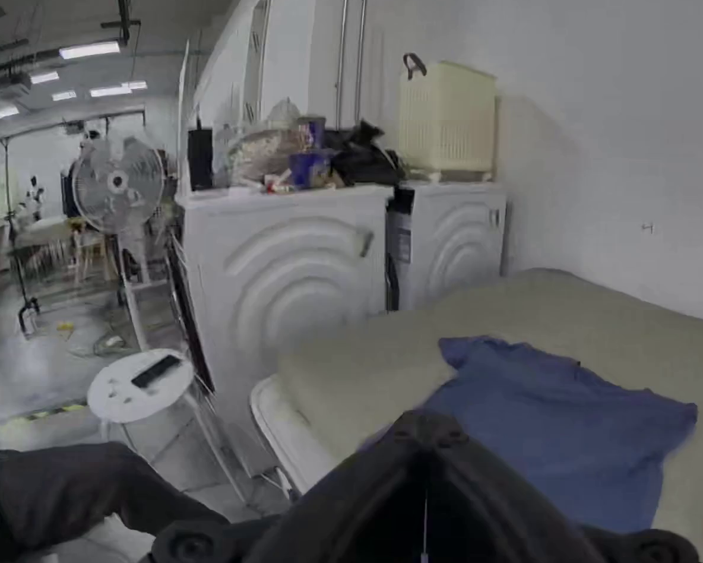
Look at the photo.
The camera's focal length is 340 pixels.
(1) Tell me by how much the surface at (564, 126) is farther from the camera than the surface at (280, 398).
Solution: Approx. 41.4 centimetres.
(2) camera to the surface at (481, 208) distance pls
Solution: Approx. 120.0 centimetres.
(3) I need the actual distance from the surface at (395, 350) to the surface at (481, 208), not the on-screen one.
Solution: Approx. 74.9 centimetres.
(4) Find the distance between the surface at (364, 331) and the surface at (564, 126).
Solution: Approx. 116.2 centimetres.
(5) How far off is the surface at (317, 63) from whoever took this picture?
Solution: Approx. 156.6 centimetres.
